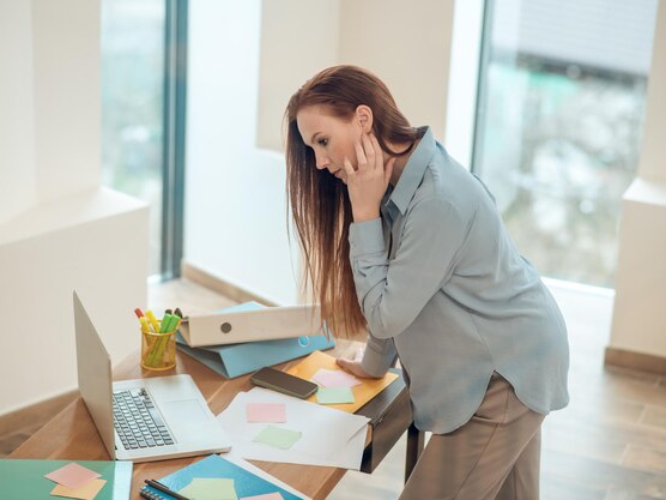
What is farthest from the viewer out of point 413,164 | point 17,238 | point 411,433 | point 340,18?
point 340,18

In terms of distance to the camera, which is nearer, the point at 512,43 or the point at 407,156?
the point at 407,156

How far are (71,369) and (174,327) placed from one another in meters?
1.56

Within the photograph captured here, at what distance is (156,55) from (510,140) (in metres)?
1.88

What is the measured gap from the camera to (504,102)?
527cm

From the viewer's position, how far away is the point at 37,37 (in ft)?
11.9

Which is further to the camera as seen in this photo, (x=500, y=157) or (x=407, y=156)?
(x=500, y=157)

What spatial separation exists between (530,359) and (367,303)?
347 millimetres

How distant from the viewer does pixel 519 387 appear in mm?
2046

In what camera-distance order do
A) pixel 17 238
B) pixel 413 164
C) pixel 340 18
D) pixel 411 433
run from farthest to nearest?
pixel 340 18
pixel 17 238
pixel 411 433
pixel 413 164

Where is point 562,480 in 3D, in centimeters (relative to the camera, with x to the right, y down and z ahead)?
(80, 80, 356)

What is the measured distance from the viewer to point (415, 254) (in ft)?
6.46

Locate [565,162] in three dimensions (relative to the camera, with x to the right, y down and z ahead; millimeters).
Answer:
(1206, -453, 5299)

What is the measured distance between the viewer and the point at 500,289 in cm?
205

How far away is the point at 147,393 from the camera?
2303 mm

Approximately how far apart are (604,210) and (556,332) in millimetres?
3325

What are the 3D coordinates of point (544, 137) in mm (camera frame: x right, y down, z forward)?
(1095, -583, 5297)

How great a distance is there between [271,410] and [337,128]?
661 millimetres

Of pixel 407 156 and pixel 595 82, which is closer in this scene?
pixel 407 156

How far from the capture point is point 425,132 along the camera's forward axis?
2095 millimetres

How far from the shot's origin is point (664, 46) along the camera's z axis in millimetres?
4376

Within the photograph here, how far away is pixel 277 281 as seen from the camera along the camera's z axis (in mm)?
4903

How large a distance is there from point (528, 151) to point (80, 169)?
2457 millimetres
